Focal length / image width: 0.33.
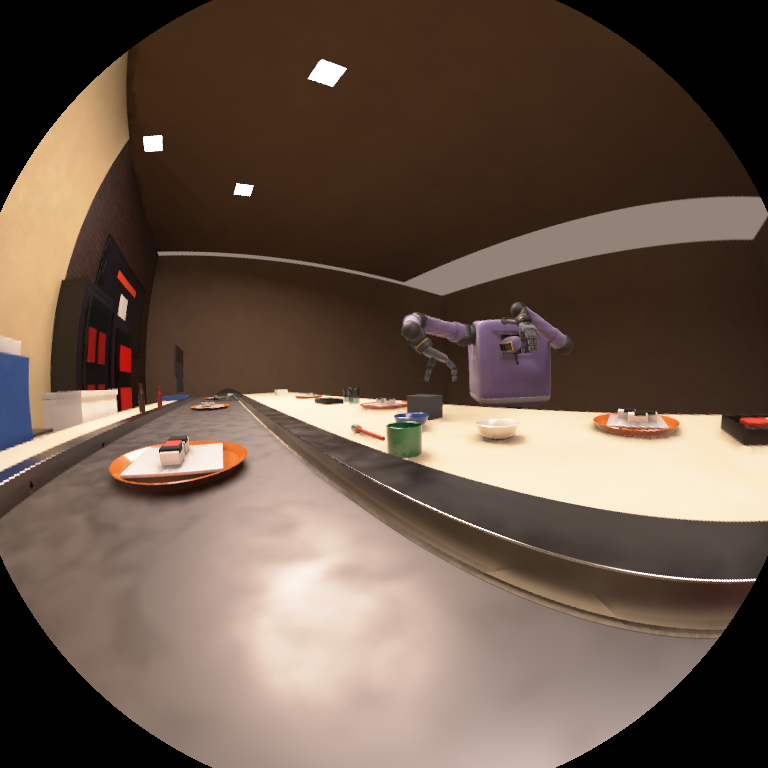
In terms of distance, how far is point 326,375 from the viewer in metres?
5.67

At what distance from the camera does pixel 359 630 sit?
90mm

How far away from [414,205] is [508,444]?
13.017 ft

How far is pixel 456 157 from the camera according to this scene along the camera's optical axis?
6.903ft

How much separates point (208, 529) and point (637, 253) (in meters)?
7.14

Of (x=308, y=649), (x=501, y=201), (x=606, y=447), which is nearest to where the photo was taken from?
(x=308, y=649)

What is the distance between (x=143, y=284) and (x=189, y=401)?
286.5 cm

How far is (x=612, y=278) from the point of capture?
146.07 inches

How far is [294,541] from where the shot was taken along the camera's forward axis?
17.6 centimetres

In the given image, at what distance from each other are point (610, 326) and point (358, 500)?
6.42 meters

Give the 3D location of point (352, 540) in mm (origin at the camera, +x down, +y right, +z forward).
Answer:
(131, -26, 183)

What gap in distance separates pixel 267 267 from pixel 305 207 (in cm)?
219.7

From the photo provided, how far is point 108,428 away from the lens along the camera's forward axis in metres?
0.39

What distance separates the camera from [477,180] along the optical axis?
2.49 m

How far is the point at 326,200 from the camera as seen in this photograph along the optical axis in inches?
116.92

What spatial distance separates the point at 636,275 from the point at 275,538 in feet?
22.53

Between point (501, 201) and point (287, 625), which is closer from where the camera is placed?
point (287, 625)

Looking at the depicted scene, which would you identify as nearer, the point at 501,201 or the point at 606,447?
the point at 606,447

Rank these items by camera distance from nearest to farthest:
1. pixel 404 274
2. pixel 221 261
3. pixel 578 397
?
pixel 221 261 < pixel 578 397 < pixel 404 274

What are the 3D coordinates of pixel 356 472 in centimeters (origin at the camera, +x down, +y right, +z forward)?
(9.9, -3.1, 27.1)

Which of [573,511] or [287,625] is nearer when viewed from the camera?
[287,625]

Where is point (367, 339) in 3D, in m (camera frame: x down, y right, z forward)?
(-1.124, -0.417, 6.330)

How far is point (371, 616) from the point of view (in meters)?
0.10
